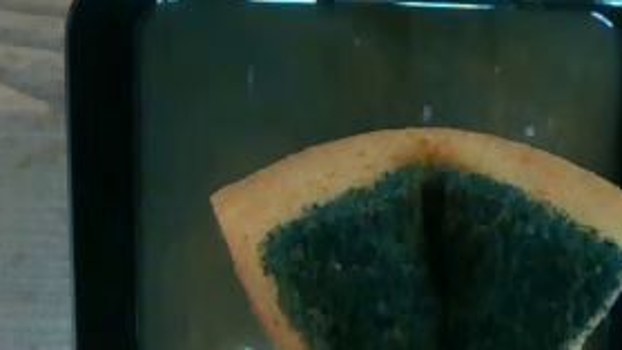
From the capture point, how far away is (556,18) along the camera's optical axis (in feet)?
0.80

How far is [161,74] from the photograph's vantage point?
0.847ft

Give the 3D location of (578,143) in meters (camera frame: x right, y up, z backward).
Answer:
(0.096, 0.011, -0.250)

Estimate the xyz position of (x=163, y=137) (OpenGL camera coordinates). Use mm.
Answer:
(-50, 13, -262)

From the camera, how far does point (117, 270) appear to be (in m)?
0.26

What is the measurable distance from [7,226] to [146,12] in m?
0.09

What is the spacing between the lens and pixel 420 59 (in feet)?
0.82

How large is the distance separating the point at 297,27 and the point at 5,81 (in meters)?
0.10

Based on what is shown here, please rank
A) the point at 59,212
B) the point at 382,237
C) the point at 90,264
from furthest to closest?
the point at 59,212
the point at 90,264
the point at 382,237

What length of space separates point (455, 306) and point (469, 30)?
0.602ft

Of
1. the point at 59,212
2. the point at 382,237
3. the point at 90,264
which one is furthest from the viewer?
the point at 59,212

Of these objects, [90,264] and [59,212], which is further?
[59,212]

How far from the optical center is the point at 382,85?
25.3cm

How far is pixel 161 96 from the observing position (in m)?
0.26

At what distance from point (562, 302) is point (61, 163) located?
0.22m

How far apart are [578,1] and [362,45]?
75 mm

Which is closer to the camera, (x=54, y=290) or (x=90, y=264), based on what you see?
(x=90, y=264)

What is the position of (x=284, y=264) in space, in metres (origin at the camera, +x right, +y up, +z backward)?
(-0.003, -0.010, -0.084)

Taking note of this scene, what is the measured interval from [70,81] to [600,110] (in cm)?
17.5

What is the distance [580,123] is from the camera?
24.9 centimetres

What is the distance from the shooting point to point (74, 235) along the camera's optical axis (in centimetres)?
23.5

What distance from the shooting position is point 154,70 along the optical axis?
258 mm
